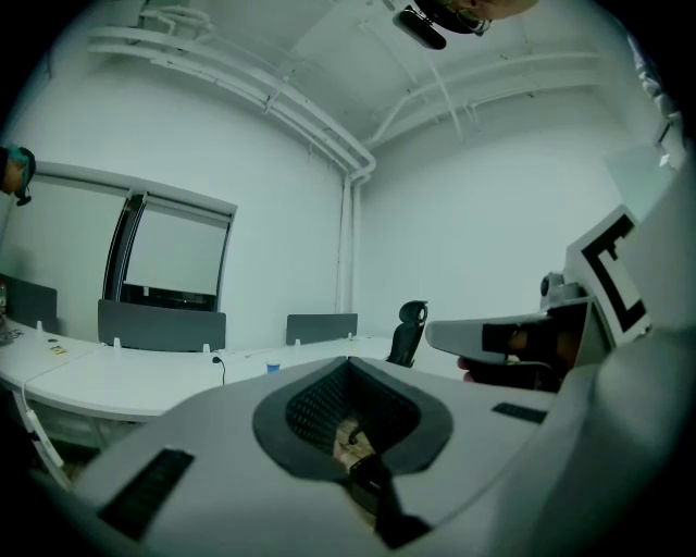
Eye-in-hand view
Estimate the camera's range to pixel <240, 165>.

Close to 1.052 meters.

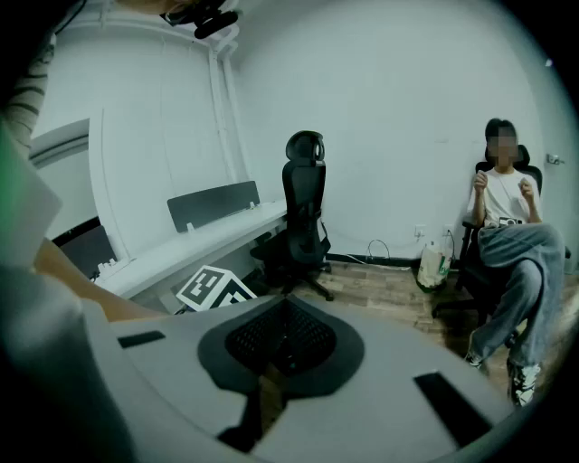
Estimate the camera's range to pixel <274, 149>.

Close to 1.211 meters.

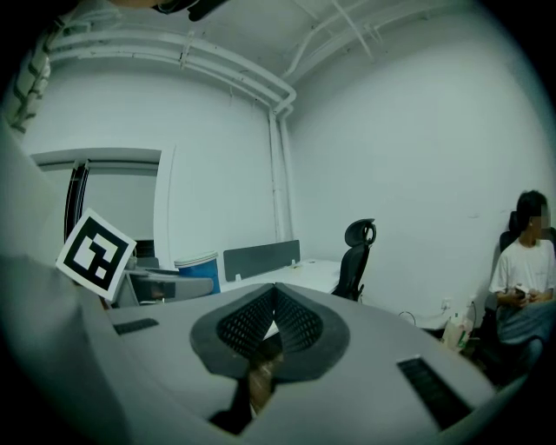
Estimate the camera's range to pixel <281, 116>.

Close to 1.605 meters.

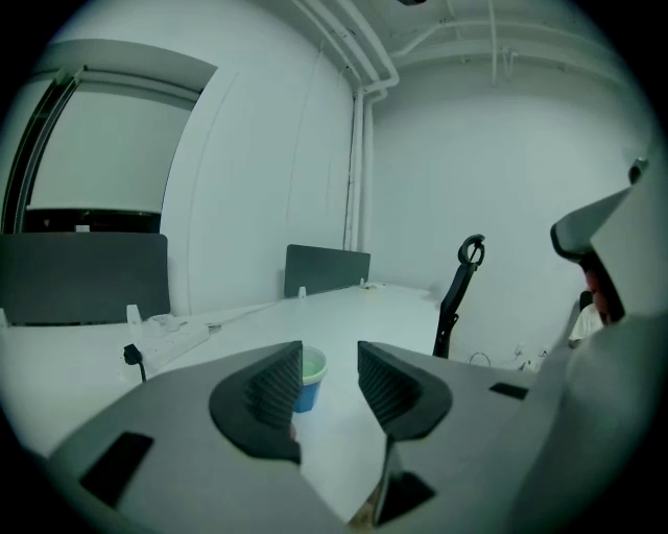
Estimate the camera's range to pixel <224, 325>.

Close to 0.394 meters.

